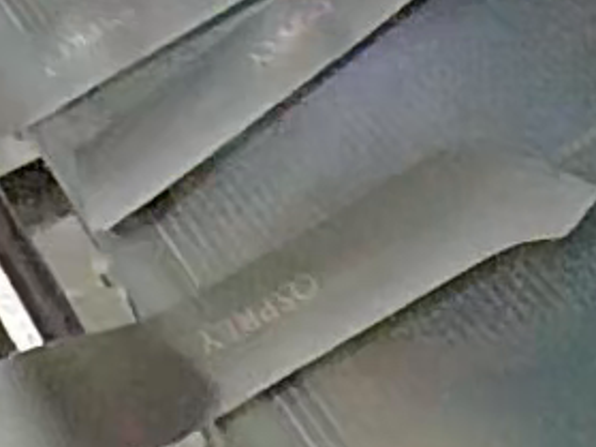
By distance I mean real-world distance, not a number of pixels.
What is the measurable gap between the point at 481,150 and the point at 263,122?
16.9cm

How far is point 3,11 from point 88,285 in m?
0.328

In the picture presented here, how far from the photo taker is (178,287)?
869 mm

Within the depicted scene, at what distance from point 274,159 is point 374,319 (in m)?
0.164

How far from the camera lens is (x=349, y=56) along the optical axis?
101.1 centimetres

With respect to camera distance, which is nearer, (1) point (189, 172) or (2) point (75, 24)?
(1) point (189, 172)

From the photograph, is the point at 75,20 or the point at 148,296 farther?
the point at 75,20

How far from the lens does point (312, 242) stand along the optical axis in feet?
2.940

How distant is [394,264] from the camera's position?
0.879 m

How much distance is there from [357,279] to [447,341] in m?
0.081

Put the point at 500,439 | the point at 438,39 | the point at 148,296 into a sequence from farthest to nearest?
the point at 438,39 → the point at 148,296 → the point at 500,439

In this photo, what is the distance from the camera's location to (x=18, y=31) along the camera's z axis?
107.9 cm

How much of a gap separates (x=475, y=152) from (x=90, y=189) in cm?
28.3

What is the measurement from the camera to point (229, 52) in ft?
3.366

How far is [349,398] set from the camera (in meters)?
0.810

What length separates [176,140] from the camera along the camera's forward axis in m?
0.961

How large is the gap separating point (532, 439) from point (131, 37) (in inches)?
19.64

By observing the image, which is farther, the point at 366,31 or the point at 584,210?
the point at 366,31

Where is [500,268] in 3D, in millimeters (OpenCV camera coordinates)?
(139, 31, 866)

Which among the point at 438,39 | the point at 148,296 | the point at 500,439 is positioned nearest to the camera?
the point at 500,439

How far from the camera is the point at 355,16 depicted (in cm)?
103.3

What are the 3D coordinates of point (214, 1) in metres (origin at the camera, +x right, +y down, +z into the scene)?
(-0.072, -0.192, 1.088)

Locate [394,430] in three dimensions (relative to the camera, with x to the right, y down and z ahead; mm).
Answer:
(60, 128, 787)
